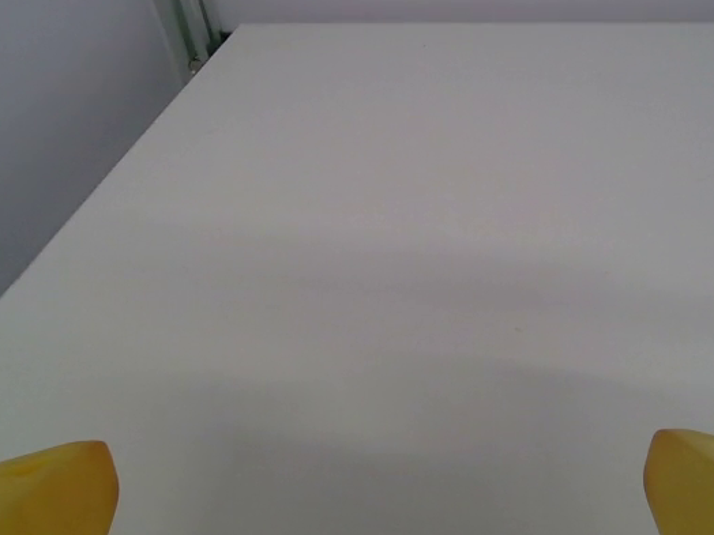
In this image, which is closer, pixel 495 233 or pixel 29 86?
pixel 495 233

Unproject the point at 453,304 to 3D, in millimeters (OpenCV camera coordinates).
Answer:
(41, 16, 227)

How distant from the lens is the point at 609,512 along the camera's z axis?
165 mm

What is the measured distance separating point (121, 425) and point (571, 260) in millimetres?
198

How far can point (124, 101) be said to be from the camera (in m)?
0.464

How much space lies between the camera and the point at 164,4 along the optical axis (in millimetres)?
468

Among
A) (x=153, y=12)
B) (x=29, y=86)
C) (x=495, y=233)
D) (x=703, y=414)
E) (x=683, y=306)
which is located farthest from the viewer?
(x=153, y=12)

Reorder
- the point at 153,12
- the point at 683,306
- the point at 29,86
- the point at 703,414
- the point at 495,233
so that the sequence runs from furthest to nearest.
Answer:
the point at 153,12 > the point at 29,86 > the point at 495,233 > the point at 683,306 > the point at 703,414

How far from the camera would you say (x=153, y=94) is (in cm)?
49.9

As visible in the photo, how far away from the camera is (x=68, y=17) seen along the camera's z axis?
39.6cm

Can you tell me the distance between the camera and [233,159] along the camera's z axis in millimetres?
313

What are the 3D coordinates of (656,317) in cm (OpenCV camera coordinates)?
(12.1, 2.0, 21.4)

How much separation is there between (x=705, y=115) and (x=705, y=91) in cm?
3.2

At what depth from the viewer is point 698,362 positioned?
19.9 cm

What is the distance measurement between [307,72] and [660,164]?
24.1cm

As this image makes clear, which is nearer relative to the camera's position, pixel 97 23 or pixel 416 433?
pixel 416 433

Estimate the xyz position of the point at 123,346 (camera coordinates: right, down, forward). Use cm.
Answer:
(-9.6, 3.3, 22.0)

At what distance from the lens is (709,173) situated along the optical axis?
0.277 m

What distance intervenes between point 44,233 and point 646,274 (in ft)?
1.316

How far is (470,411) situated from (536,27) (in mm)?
351

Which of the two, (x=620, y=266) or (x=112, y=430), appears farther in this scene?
(x=620, y=266)

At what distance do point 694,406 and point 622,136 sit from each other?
176mm

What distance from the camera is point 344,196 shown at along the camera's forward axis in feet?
0.924
